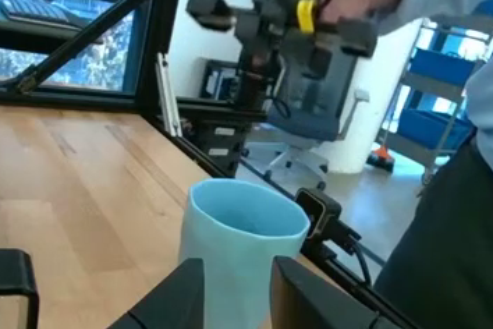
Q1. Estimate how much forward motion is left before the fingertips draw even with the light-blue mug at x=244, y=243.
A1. That'd be 166 mm.

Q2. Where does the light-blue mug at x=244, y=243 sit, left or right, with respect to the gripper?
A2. Going by the photo, right.

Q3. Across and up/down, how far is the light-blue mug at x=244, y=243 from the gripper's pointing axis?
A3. You'd move 21 mm right and 71 mm down.

